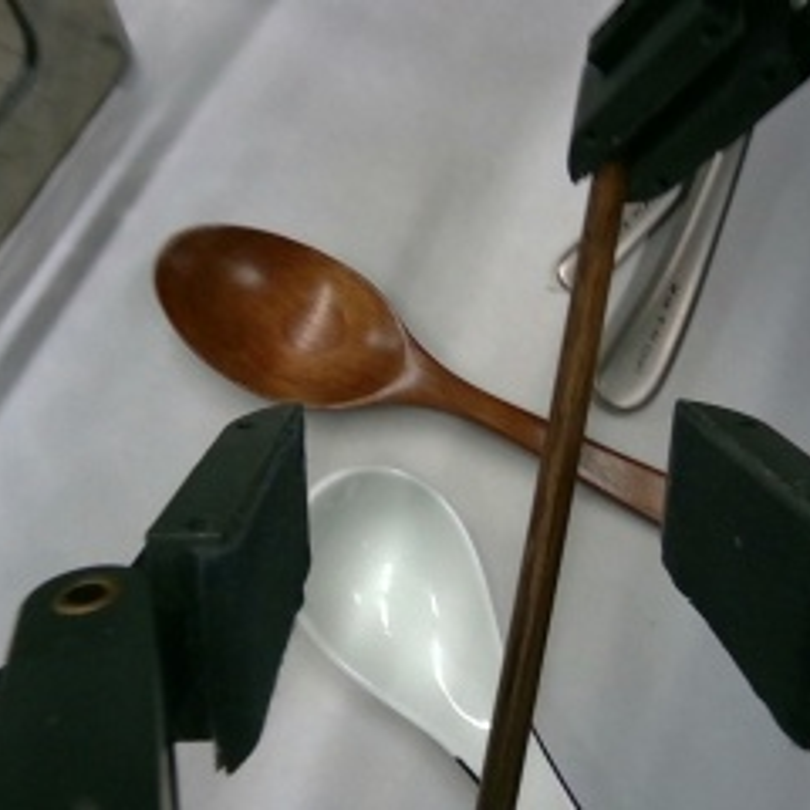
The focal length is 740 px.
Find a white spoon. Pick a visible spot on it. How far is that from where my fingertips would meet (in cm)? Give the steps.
Where the fingertips would meet: at (490, 454), depth ≈ 11.4 cm
White spoon: at (396, 615), depth ≈ 16.8 cm
Ahead = object depth - fingertip depth = 16.8 - 11.4 = 5.4 cm
Right of the fingertips ≈ -1.7 cm
Down from the fingertips ≈ 4.1 cm
Total distance = √(ahead² + right² + down²) = √(5.4² + (-1.7)² + 4.1²) = 7.0 cm
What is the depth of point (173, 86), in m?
0.21
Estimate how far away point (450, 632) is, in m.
0.17
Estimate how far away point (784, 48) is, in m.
0.12
